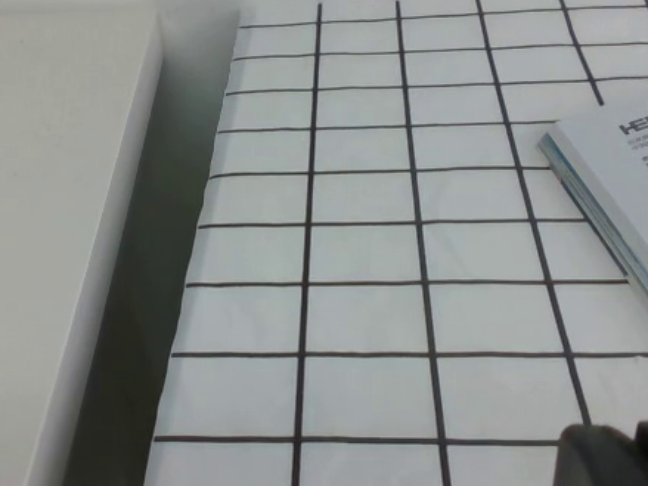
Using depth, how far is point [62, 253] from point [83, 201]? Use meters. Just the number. 0.041
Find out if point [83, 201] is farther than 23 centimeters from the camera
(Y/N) Y
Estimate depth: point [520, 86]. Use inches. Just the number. 19.7
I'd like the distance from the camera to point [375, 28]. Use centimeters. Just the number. 56.5
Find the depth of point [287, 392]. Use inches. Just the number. 12.9
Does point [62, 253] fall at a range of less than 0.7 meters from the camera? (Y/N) Y
